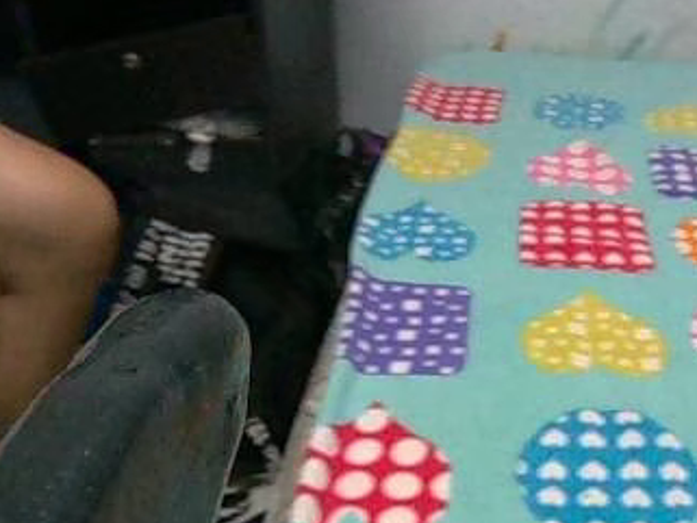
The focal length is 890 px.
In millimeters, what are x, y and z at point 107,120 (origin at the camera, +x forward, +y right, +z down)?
(1165, -297, -176)

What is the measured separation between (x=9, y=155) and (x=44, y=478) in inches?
33.83

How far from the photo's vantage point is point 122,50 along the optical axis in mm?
1115

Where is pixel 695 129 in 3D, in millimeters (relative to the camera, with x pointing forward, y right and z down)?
(1113, 456, -175)

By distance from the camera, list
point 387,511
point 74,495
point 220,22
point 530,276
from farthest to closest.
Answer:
point 220,22 → point 530,276 → point 387,511 → point 74,495

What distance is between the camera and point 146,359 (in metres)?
0.081

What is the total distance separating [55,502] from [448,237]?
2.765 ft

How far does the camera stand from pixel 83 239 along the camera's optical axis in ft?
2.929

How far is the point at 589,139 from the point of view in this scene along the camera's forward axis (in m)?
1.092

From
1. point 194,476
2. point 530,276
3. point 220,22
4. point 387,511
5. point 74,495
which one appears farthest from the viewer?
point 220,22

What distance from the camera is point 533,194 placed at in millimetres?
971

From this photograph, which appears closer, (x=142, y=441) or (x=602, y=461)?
(x=142, y=441)

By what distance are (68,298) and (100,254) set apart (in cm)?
5.4

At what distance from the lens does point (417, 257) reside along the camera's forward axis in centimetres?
87.1

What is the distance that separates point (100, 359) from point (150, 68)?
1.092 meters

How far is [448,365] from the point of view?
0.723 meters

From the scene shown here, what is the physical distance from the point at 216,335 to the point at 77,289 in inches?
33.98

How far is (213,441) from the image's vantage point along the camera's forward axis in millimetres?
92

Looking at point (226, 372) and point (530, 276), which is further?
point (530, 276)

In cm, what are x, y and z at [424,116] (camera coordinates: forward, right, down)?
(115.1, 10.1, -18.8)

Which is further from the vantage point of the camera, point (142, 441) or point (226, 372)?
point (226, 372)

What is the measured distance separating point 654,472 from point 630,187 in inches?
17.83

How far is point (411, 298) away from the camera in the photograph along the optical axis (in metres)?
0.811
